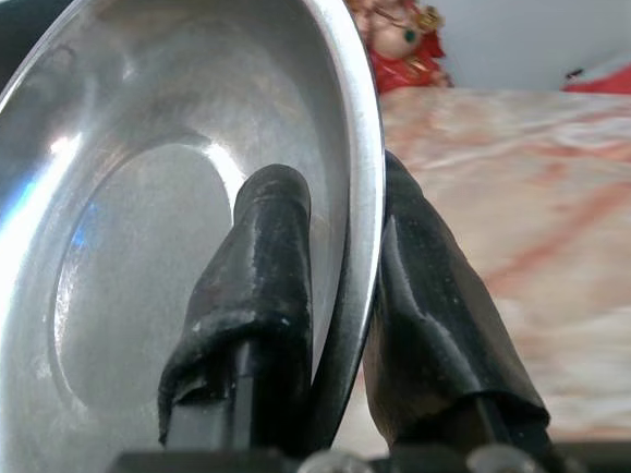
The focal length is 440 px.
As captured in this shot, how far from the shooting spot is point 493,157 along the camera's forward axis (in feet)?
1.559

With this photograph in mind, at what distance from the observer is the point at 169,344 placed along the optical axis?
0.124 m

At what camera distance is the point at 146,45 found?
160mm

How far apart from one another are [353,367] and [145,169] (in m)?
0.124

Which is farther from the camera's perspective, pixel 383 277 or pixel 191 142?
pixel 191 142

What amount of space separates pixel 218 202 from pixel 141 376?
0.183 ft

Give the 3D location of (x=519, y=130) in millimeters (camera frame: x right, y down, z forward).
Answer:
(246, -128, 521)

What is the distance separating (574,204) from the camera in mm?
342

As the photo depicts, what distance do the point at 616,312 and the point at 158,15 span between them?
0.280 metres

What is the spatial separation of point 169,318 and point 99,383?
0.035 m

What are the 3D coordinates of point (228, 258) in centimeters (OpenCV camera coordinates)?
(-1.3, 0.3, 6.5)

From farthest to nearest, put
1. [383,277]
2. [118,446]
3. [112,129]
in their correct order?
[112,129]
[118,446]
[383,277]

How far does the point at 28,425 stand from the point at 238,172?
0.114 m

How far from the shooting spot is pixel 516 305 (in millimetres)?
286

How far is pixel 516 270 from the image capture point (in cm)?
31.0

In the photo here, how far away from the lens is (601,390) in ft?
0.716

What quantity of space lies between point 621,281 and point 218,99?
26.6cm

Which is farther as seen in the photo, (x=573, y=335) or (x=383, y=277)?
(x=573, y=335)

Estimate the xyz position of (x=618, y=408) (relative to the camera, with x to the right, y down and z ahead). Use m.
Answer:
(0.146, 0.083, 0.209)

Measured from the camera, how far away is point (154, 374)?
0.124 metres

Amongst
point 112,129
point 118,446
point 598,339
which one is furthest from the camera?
point 598,339

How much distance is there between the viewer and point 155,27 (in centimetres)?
15.4

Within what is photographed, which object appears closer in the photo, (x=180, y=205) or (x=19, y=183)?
(x=180, y=205)
